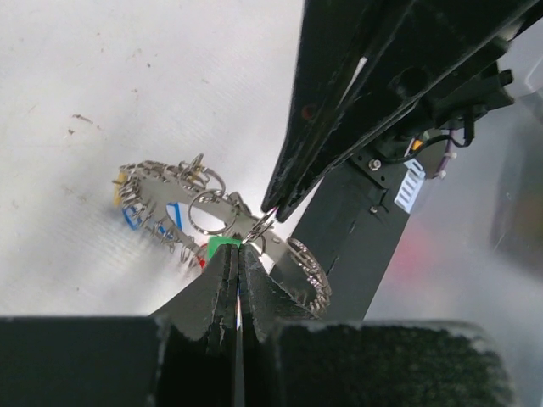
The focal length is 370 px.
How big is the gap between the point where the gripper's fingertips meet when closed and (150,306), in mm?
213

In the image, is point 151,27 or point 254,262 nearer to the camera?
point 254,262

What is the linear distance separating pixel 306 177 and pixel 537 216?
1.993ft

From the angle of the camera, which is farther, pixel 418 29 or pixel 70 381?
pixel 418 29

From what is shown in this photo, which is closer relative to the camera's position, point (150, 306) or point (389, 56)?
point (389, 56)

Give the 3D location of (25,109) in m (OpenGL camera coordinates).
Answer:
(-0.212, 0.081, -0.299)

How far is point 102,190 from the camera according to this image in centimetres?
31.9

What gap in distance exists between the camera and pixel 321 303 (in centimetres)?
19.0

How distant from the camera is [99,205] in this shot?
12.44 inches

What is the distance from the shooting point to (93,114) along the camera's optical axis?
0.324m

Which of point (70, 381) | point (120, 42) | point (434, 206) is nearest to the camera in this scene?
point (70, 381)

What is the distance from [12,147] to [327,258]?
323 millimetres

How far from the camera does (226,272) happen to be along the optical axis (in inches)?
4.27

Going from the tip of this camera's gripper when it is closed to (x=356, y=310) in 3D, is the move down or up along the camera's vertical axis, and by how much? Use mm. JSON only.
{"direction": "down", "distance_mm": 101}

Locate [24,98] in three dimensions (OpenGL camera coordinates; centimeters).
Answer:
(-21.4, 9.1, -30.0)

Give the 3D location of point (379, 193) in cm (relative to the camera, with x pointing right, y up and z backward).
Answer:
(13.0, 1.2, -45.8)

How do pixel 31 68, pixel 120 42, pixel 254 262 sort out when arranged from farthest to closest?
pixel 120 42 → pixel 31 68 → pixel 254 262

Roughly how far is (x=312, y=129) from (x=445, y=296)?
0.443 meters

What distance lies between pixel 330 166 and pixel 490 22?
6.3 centimetres

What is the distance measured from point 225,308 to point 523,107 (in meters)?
0.704

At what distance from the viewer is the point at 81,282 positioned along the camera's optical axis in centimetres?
30.1

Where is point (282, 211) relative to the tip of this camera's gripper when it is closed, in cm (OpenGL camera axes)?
(1.8, 1.6, -0.8)

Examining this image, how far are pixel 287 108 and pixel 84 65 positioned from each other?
21.2cm

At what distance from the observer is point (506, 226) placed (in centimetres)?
56.3

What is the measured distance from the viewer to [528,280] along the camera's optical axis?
0.568m

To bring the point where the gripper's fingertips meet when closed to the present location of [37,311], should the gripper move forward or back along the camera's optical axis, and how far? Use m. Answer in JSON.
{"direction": "forward", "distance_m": 0.136}

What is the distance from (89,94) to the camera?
0.325 metres
